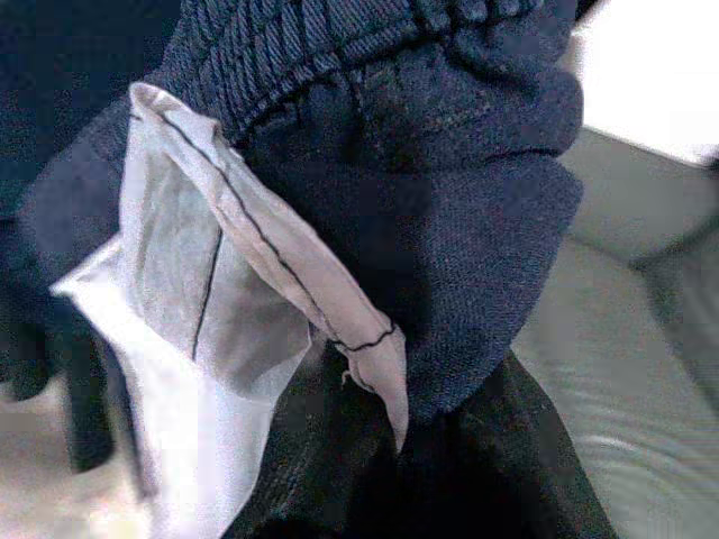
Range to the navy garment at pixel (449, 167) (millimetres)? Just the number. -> 70
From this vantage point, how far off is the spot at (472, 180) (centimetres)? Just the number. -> 6.9
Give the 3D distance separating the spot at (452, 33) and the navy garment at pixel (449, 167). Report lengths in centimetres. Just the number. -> 2.1
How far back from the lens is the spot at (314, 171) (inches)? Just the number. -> 3.0
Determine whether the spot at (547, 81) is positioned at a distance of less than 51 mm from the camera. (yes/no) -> no
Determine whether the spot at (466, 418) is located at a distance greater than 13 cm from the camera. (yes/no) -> no
